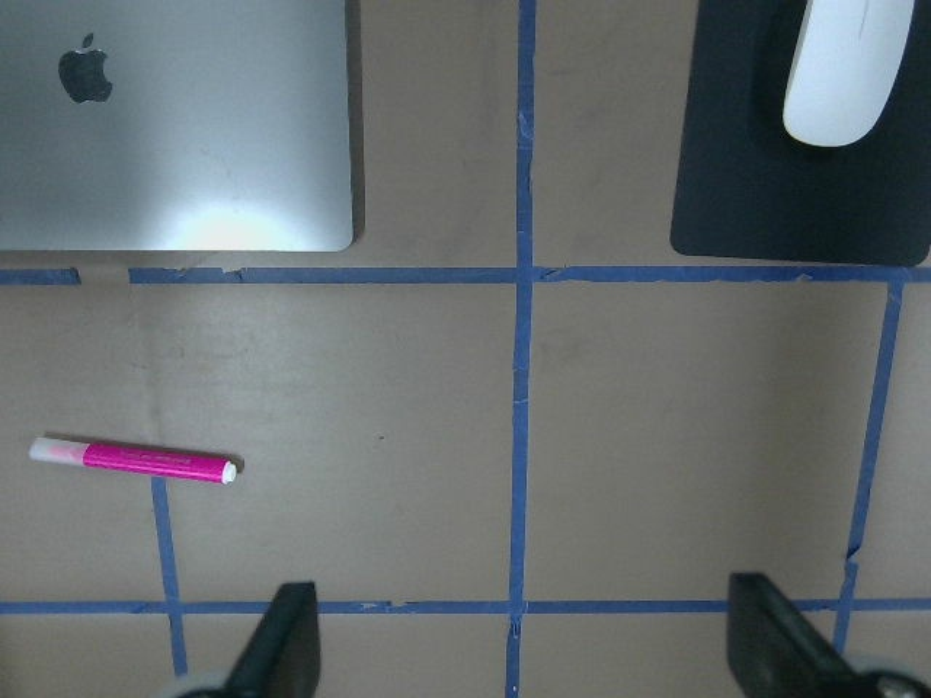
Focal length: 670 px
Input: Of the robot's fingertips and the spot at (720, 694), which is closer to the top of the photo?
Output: the robot's fingertips
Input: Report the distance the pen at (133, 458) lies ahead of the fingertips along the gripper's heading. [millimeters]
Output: 284 millimeters
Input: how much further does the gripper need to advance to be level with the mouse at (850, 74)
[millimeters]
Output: 243 millimeters
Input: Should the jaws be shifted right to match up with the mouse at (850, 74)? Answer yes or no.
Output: yes
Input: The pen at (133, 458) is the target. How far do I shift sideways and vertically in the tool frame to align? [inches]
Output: 9.3 inches to the left, 1.6 inches down
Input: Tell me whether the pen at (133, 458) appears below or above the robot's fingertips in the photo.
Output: above
